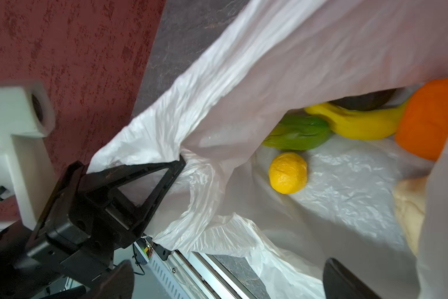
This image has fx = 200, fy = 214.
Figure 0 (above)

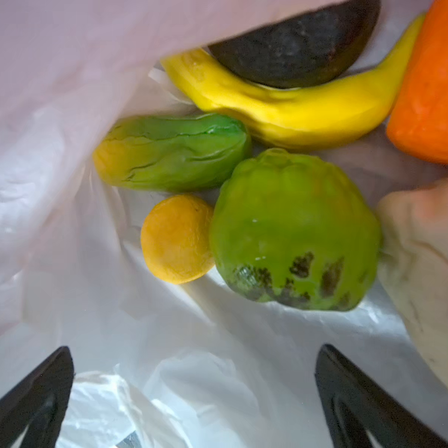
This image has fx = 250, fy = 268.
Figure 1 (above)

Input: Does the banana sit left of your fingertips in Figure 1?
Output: nope
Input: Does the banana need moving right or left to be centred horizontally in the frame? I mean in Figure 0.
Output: left
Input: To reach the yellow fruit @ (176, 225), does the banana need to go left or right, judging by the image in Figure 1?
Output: left
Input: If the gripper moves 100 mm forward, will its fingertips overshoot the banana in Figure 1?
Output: yep
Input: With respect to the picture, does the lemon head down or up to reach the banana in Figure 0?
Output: up
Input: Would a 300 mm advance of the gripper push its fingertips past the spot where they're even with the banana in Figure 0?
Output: yep
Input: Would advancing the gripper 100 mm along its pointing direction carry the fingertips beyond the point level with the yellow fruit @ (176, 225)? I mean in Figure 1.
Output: yep
